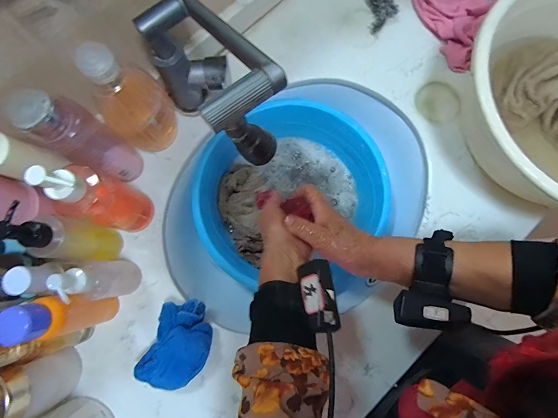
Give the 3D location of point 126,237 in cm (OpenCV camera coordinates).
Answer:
(-22.8, 4.3, 47.7)

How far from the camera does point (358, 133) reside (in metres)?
0.515

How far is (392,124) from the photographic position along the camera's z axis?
538 mm

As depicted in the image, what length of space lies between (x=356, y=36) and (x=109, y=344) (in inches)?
24.30

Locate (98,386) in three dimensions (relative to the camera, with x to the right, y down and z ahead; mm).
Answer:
(-249, 246, 438)

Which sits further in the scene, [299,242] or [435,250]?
[299,242]

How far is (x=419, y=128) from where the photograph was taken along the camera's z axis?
0.510m

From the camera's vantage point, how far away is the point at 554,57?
49.6 centimetres

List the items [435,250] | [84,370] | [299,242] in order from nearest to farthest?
[435,250] < [299,242] < [84,370]

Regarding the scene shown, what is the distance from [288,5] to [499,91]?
0.373 meters

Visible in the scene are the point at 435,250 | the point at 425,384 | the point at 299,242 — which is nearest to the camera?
the point at 425,384

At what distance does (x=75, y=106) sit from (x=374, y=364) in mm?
495

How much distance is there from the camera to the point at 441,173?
19.46 inches

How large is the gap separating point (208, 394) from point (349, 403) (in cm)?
19.4

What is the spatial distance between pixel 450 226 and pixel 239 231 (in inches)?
13.40

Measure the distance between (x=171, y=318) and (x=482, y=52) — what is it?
50.9cm

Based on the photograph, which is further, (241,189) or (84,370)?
(241,189)

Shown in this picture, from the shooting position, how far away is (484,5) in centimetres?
50.1

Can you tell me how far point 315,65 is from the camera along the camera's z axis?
0.531m

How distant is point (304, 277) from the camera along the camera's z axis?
33.5 cm

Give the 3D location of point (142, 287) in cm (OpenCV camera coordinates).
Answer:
(-19.7, 11.3, 45.8)

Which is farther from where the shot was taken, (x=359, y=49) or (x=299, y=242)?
(x=359, y=49)

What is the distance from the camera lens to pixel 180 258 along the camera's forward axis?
48.7 cm
